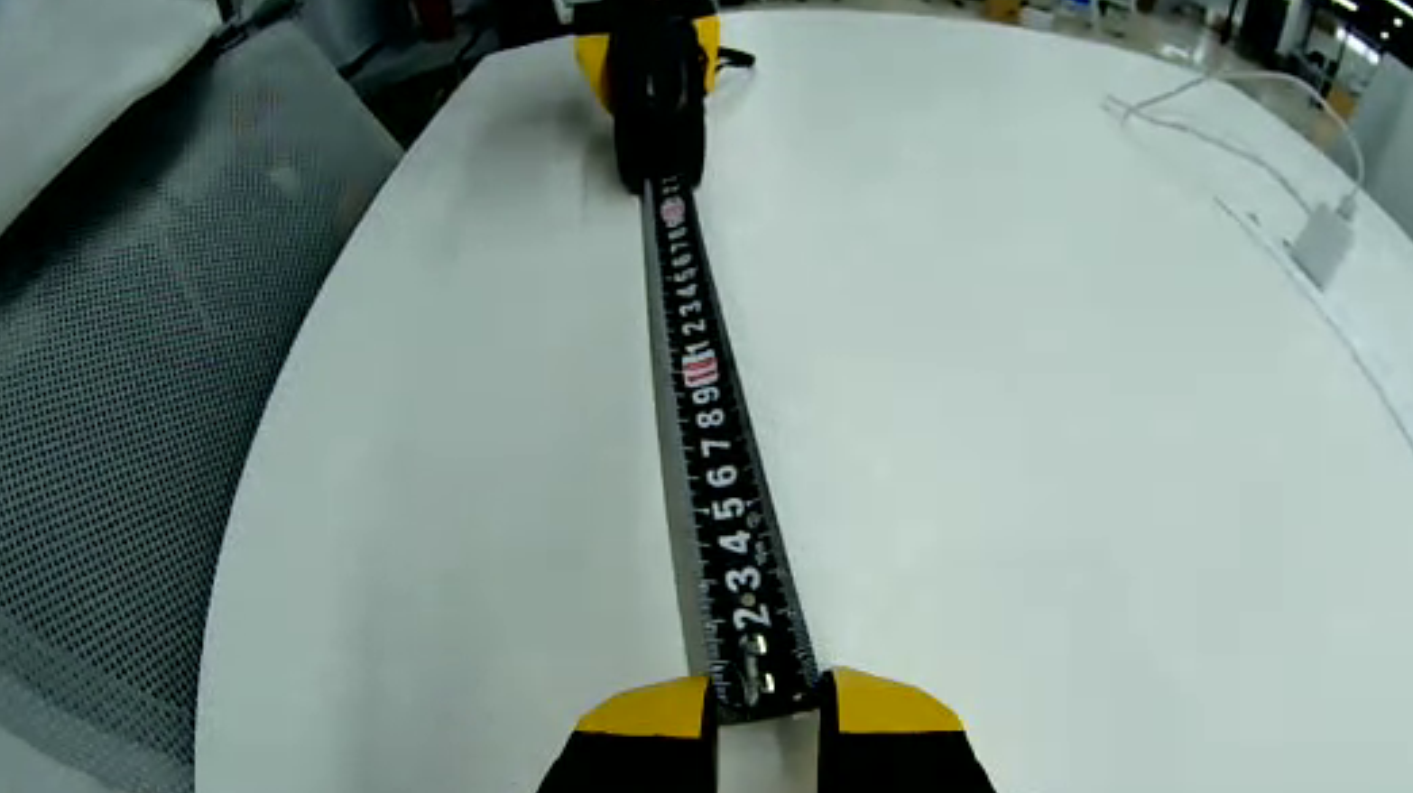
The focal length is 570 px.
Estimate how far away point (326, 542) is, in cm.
14.5
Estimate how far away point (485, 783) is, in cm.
10.7
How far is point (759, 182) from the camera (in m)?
0.27
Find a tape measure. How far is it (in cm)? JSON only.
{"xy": [729, 556], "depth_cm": 13.8}
